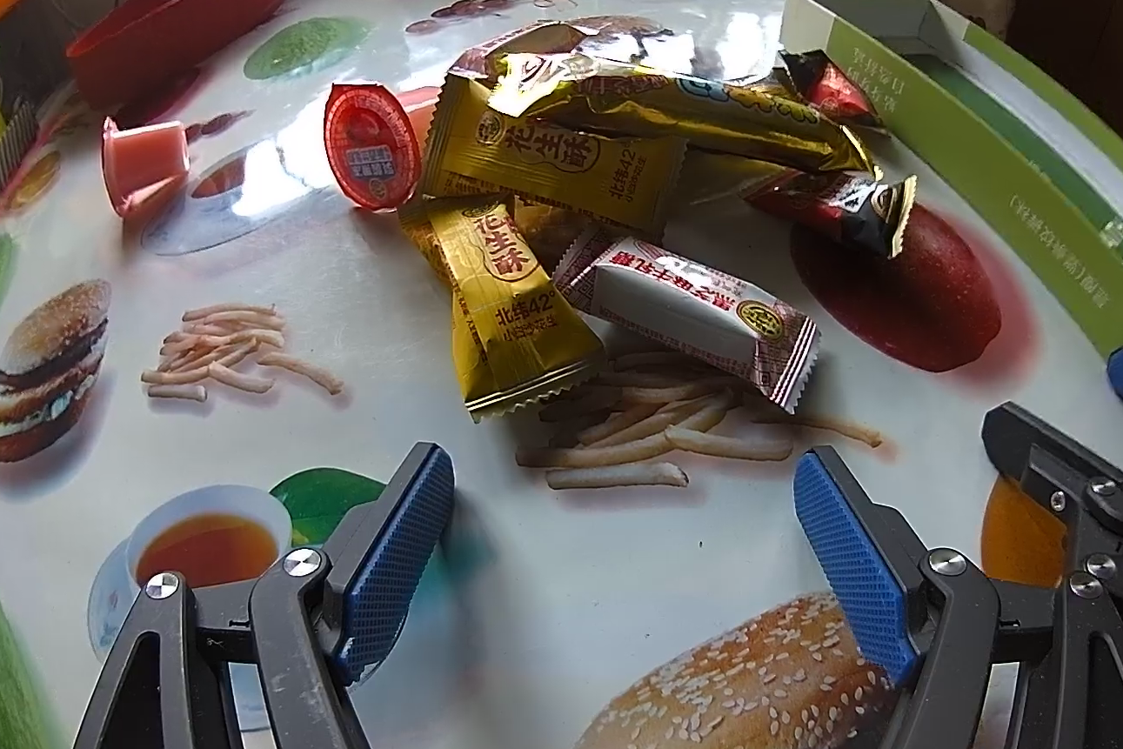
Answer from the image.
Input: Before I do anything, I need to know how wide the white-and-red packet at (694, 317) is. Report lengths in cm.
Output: 2.4 centimetres.
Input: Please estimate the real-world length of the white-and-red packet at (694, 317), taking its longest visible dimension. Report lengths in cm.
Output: 6.3 centimetres.
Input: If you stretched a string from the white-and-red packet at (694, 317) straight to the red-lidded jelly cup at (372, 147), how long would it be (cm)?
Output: 11.5 centimetres.
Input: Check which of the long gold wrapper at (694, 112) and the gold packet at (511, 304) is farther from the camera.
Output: The long gold wrapper.
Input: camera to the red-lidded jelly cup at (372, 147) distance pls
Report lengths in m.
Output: 0.154 metres.
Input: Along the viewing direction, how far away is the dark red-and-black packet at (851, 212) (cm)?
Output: 15.4 centimetres.
